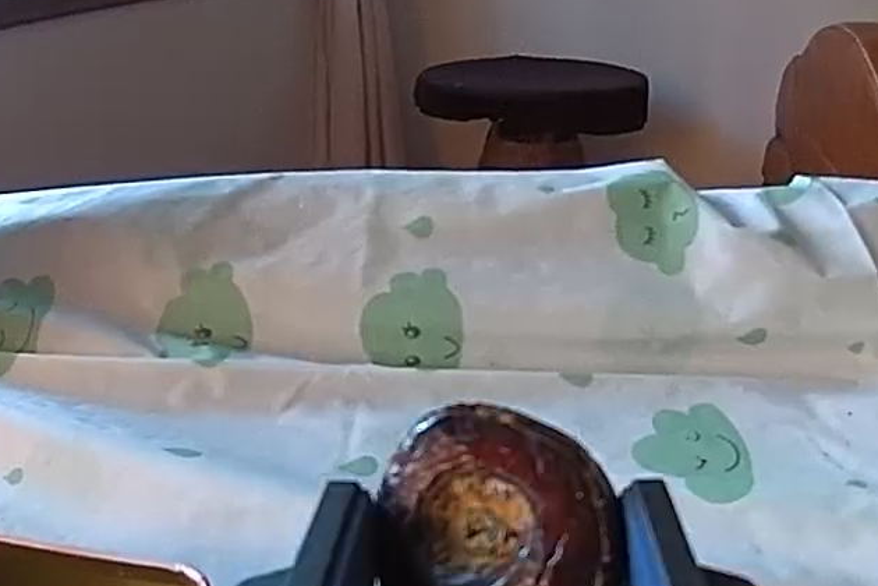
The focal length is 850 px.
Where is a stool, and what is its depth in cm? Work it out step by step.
Location: (537, 105)
Edge pixels: (424, 113), (647, 113)
Size in the image = 647 - 424 = 223 px
Physical size ≈ 54.6 cm
Distance = focal length × physical size / size in the image = 850 × 54.6 / 223 = 208.1 cm
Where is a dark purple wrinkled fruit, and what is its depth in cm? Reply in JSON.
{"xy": [506, 558], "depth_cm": 11.0}
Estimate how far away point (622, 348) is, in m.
0.364
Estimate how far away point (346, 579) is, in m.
0.098
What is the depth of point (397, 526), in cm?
11.7
